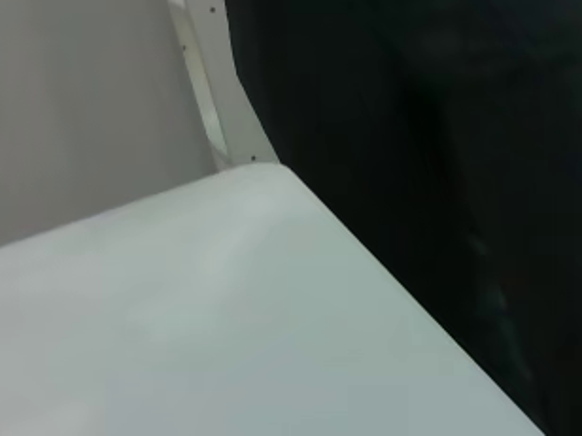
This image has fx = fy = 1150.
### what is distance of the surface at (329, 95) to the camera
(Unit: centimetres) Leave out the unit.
90.1

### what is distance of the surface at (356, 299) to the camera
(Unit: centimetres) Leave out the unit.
52.0

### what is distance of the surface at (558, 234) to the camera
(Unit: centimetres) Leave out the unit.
88.2

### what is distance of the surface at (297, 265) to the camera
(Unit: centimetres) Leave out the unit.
55.9

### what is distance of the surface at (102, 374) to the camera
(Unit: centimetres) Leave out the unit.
51.1

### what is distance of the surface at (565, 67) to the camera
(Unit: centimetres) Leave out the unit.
81.7

